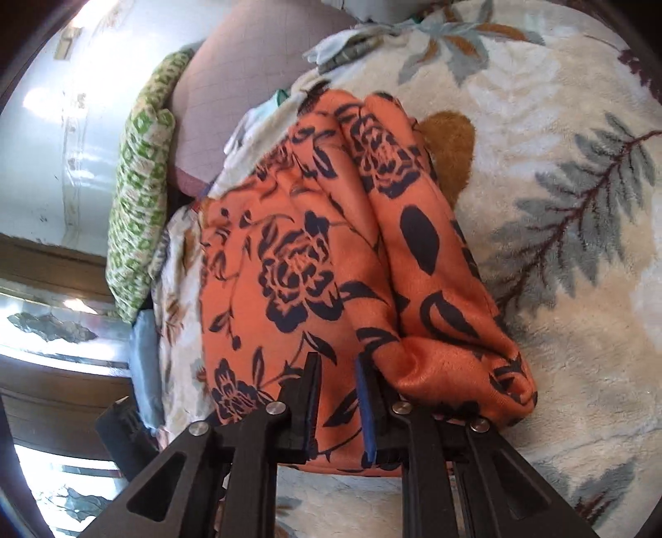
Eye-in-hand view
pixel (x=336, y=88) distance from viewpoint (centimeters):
22.7
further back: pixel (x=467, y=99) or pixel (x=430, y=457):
pixel (x=467, y=99)
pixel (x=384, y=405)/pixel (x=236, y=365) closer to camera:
pixel (x=384, y=405)
